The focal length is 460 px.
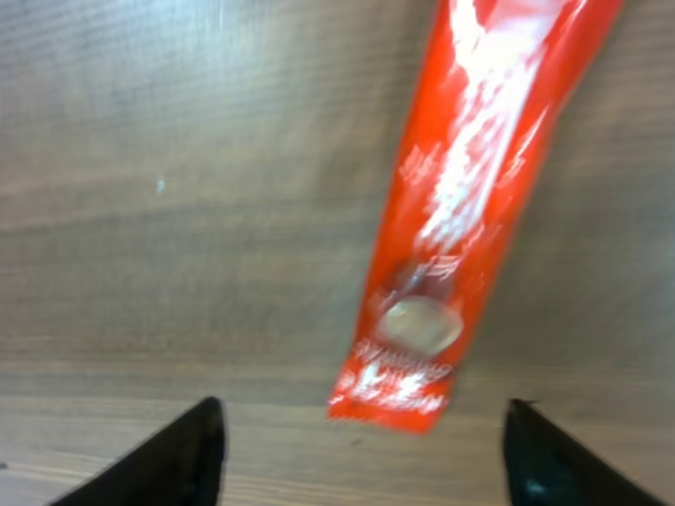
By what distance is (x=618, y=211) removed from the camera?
9.4 centimetres

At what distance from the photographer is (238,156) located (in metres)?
0.113

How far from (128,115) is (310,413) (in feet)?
0.359

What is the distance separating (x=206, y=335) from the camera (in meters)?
0.152

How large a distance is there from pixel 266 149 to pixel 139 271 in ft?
0.208

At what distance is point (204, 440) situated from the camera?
0.268 feet

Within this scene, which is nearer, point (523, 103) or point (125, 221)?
point (523, 103)

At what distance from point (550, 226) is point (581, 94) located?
0.029 m

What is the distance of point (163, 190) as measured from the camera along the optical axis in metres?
0.124

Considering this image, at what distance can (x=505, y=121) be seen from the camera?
80 mm

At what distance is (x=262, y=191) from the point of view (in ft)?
0.381

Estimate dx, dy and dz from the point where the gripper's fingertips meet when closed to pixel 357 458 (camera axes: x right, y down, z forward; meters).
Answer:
(0.002, 0.041, 0.073)

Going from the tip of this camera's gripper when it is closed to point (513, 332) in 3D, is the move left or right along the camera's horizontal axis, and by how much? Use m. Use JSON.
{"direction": "right", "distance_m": 0.042}

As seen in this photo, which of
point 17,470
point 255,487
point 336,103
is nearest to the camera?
point 336,103

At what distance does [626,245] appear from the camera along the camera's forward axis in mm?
98

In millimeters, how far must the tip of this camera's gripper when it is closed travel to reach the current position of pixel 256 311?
57

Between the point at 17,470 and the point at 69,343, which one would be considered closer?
the point at 69,343

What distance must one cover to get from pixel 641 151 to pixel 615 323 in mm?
45

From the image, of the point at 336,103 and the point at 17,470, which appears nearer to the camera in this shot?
the point at 336,103

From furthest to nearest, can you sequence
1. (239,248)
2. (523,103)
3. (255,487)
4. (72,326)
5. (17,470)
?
(17,470)
(255,487)
(72,326)
(239,248)
(523,103)

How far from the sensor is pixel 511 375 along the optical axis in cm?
12.7

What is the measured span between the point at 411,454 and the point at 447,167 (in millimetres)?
113

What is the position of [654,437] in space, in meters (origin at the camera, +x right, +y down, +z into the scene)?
(0.092, 0.053, 0.125)

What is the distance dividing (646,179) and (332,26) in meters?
0.071

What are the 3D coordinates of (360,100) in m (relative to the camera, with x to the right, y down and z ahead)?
(0.005, -0.033, 0.097)

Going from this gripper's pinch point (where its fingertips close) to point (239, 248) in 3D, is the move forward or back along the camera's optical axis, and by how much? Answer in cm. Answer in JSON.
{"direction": "forward", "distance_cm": 3.4}

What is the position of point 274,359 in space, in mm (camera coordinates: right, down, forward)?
(-20, 34, 149)
